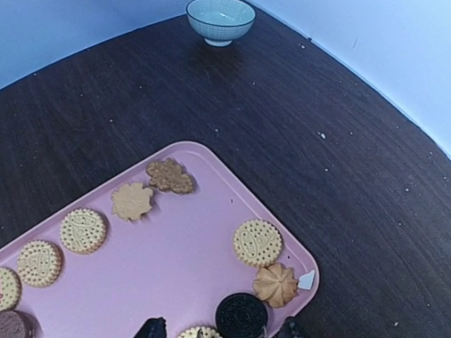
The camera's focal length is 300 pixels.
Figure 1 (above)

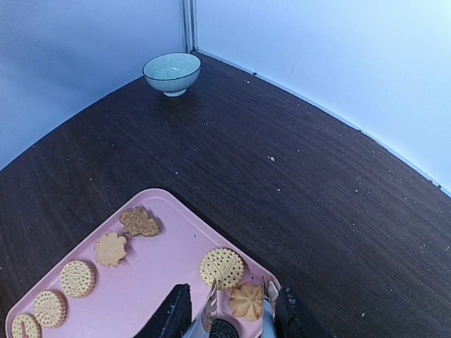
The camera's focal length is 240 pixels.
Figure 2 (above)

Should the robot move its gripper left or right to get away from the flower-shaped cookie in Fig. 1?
right
